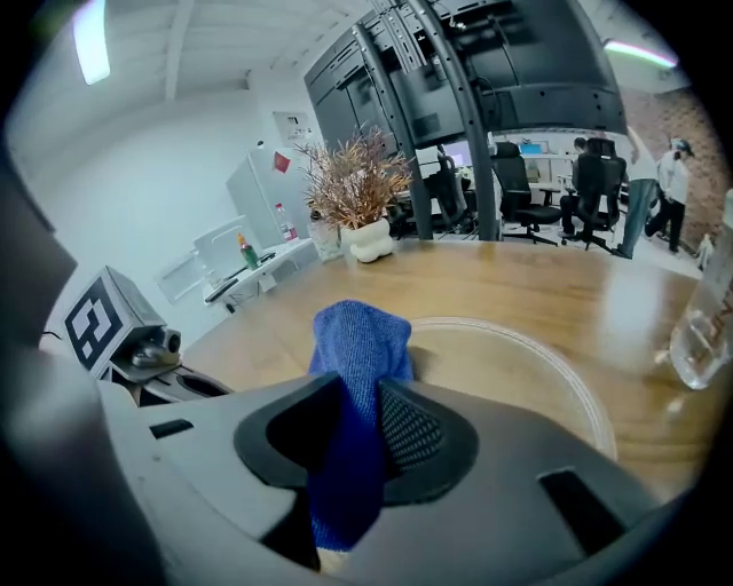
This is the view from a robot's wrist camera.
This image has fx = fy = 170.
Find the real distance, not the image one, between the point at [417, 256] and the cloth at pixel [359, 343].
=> Roughly 10.9 in in a straight line.
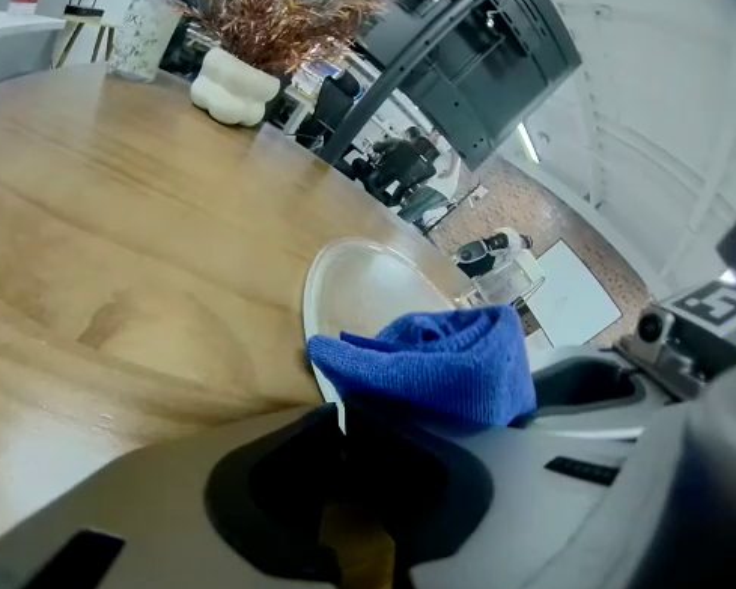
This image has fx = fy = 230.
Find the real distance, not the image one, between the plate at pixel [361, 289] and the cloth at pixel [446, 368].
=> Roughly 5.0 in in a straight line.
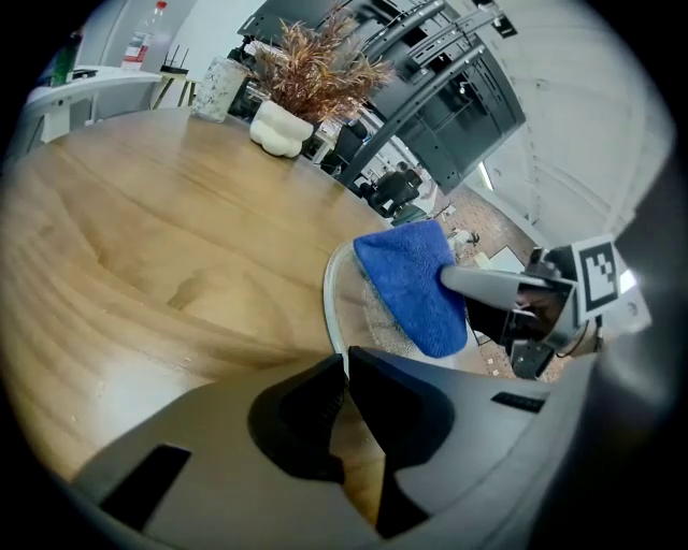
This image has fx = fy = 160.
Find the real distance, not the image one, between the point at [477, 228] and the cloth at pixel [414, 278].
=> Roughly 177.7 in in a straight line.
